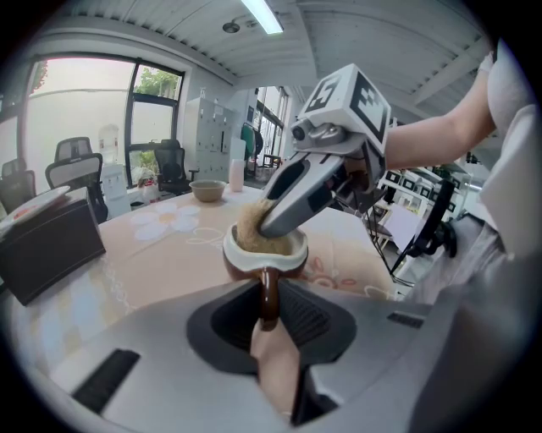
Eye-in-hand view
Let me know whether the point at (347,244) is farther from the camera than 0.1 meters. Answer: Yes
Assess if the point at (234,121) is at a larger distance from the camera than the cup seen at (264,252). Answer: Yes
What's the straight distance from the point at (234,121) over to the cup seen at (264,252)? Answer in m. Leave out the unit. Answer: 3.03
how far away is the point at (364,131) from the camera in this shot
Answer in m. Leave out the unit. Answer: 0.08
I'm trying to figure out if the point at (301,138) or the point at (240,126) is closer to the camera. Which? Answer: point at (301,138)
